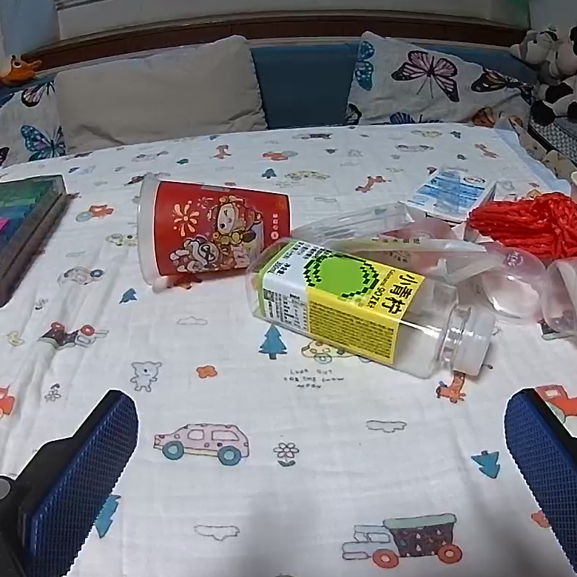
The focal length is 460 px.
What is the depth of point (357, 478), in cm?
22.0
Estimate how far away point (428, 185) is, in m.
0.42
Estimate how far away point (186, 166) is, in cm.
57.0
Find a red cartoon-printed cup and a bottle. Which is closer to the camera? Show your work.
Red cartoon-printed cup: pixel (192, 228), depth ~ 32.9 cm
Bottle: pixel (402, 318), depth ~ 26.2 cm
Depths: 26.2 < 32.9
Closer: bottle
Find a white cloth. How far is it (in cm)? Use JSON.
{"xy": [254, 555], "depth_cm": 18.3}
